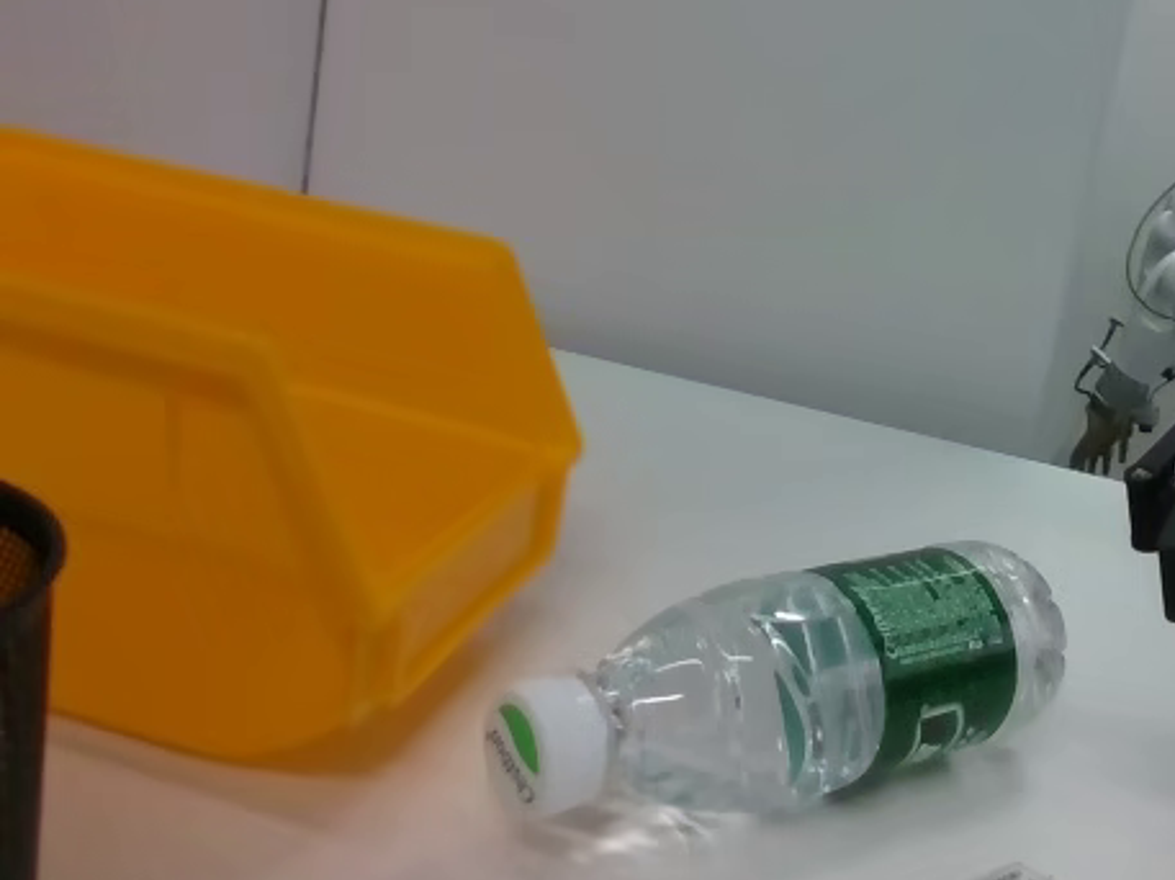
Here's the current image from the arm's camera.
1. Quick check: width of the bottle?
0.06 metres.
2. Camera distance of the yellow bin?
0.36 metres.
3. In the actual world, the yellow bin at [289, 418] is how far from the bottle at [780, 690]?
0.14 metres.
